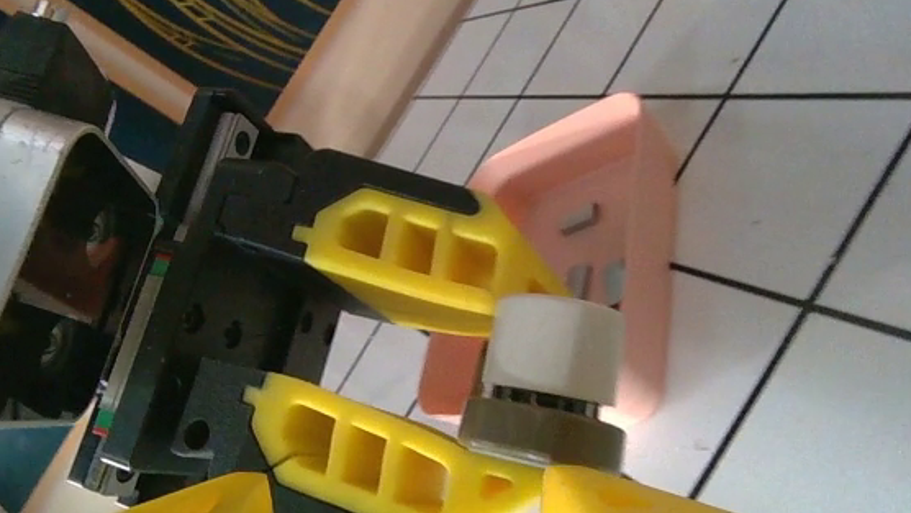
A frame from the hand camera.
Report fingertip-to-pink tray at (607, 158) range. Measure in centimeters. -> Around 34.1 cm
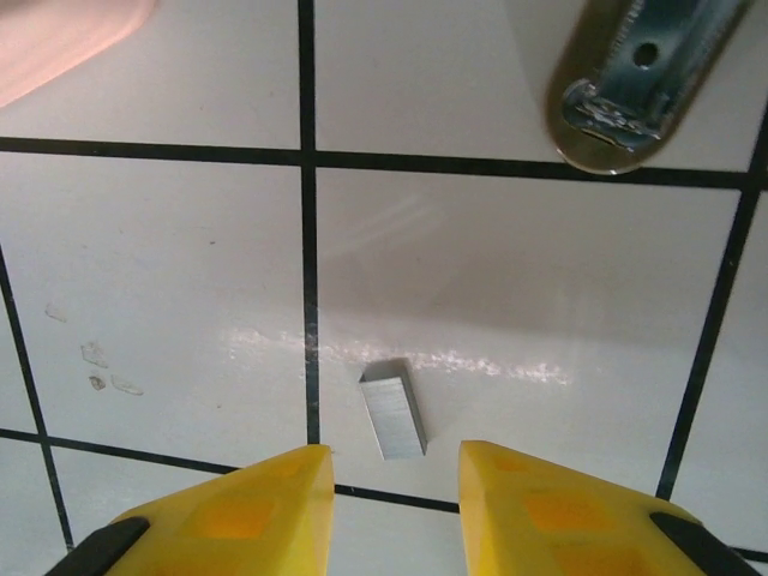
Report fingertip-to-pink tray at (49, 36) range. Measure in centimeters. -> Around 13.3 cm
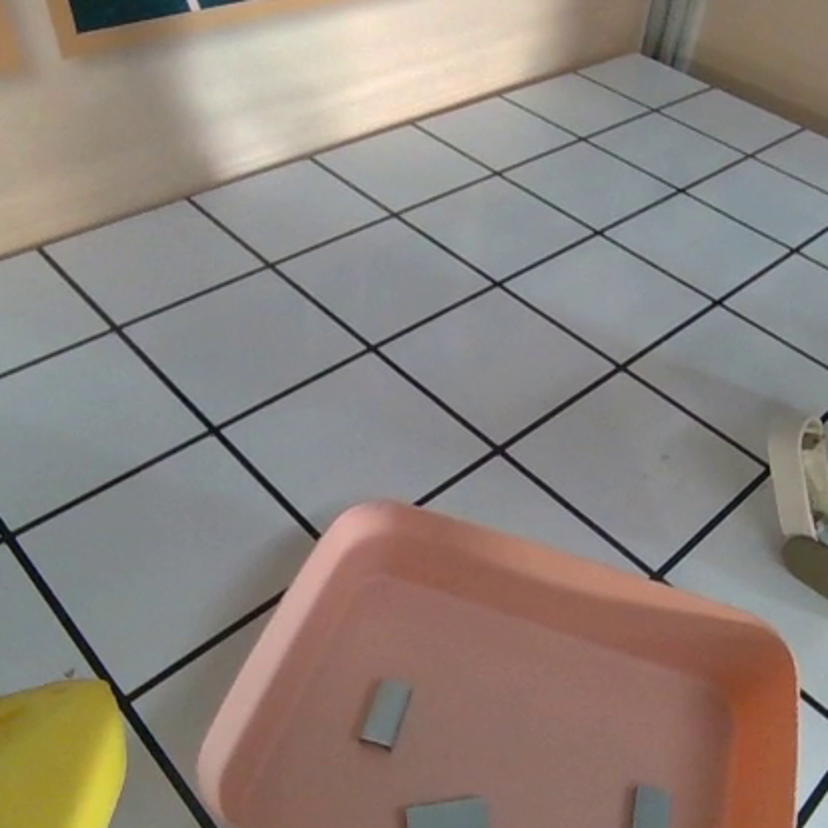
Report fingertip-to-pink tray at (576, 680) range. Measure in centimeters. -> Around 23.3 cm
